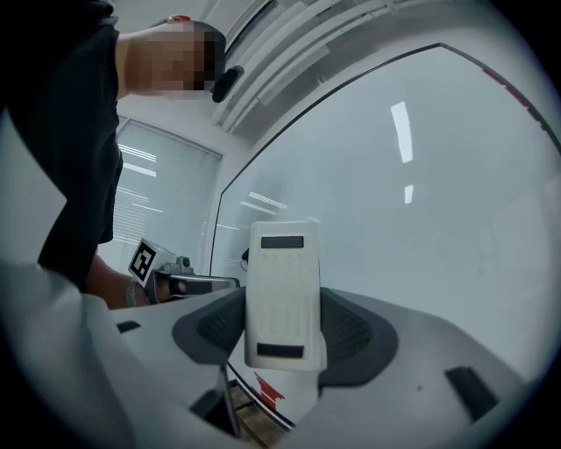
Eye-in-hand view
Any idea how far the eraser located at (282,263) is from point (312,339)?
1) 0.057 meters 2) 0.123 meters
1) 0.057 meters
the depth at the eraser located at (282,263)?
1) 0.092 meters 2) 0.148 meters
1) 0.092 meters
What's the camera depth reading for point (166,233)?
1) 0.867 meters 2) 0.455 meters
1) 0.867 meters
